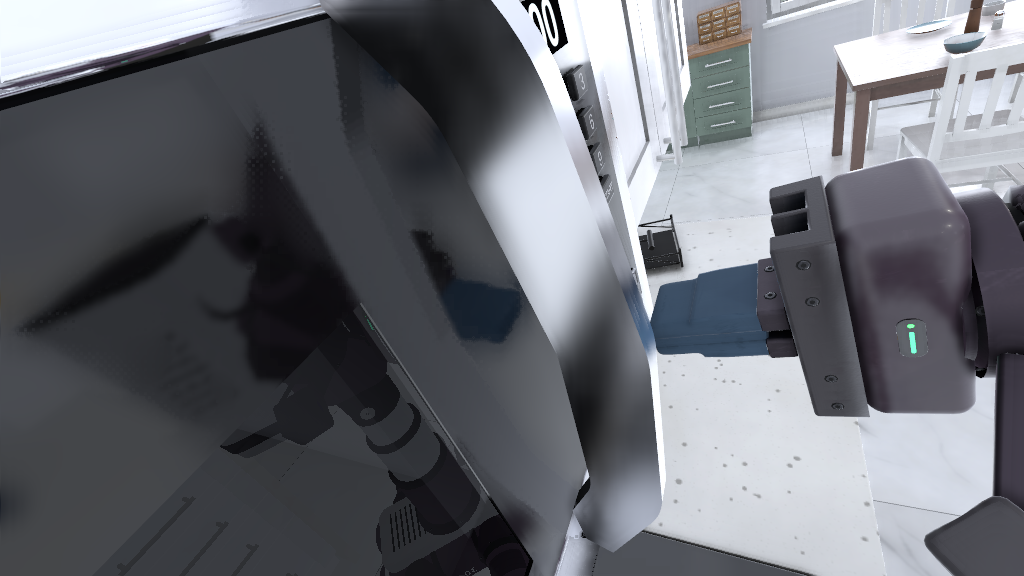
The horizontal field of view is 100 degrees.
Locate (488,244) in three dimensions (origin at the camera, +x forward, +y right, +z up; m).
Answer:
(0.177, -0.010, 0.018)

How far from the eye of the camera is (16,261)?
0.217ft

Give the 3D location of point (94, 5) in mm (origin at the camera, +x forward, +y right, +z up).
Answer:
(74, -72, 49)

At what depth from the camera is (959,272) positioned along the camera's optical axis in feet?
0.458

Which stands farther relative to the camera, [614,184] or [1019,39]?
[1019,39]

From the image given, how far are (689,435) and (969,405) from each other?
0.727 m

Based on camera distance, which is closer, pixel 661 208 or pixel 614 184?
pixel 614 184

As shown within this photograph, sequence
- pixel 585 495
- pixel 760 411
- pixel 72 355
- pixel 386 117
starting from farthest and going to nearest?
pixel 760 411
pixel 585 495
pixel 386 117
pixel 72 355

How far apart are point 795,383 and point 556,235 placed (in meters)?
0.921

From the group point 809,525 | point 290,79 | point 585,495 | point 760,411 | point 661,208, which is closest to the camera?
point 290,79

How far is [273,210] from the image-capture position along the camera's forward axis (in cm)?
10.1

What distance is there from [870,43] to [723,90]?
1.150 metres

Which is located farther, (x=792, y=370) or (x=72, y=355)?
(x=792, y=370)

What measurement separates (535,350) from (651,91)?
28.14 inches

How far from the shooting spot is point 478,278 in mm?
171

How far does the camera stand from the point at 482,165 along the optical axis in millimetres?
124

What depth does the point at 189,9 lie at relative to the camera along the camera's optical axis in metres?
0.087

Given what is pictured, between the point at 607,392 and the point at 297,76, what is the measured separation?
142 millimetres

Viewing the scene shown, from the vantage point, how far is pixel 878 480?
1.463 metres

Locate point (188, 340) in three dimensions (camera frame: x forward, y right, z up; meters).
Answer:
(0.085, -0.064, -0.010)

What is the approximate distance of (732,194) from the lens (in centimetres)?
324.2

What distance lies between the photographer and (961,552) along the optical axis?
11.4 centimetres

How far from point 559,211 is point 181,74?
9.0 cm
